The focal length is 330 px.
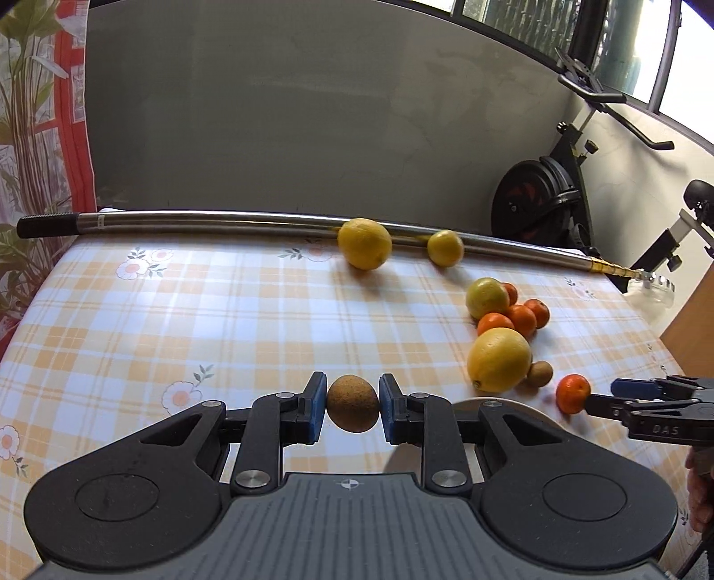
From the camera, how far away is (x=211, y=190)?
1294 millimetres

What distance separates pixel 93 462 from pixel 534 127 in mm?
1764

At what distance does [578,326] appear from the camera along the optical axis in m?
0.382

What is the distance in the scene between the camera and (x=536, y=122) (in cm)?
124.7

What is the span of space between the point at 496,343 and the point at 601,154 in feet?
4.674

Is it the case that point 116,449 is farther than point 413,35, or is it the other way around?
point 413,35

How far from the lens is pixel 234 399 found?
0.750 feet

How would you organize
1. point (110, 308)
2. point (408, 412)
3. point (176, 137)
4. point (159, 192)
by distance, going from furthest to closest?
1. point (159, 192)
2. point (176, 137)
3. point (110, 308)
4. point (408, 412)

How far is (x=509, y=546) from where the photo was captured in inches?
1.56

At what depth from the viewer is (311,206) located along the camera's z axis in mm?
1441

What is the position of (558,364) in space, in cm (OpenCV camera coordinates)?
(23.4, 7.1, 32.2)

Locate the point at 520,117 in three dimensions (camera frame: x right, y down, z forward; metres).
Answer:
(0.783, -0.854, 1.233)

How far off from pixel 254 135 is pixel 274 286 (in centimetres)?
111.0

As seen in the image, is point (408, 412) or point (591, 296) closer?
point (408, 412)

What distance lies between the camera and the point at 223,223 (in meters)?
0.373

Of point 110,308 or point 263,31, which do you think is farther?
point 263,31

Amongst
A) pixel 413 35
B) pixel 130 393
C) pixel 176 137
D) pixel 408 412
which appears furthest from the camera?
pixel 176 137

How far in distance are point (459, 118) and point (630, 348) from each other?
3.988ft

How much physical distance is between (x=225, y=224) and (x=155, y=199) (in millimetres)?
1193

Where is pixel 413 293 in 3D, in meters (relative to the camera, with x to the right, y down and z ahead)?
(0.068, -0.009, 0.365)

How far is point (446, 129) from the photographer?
126.5 cm

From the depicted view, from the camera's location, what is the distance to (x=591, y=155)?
1.102 m

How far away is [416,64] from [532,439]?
1399 mm
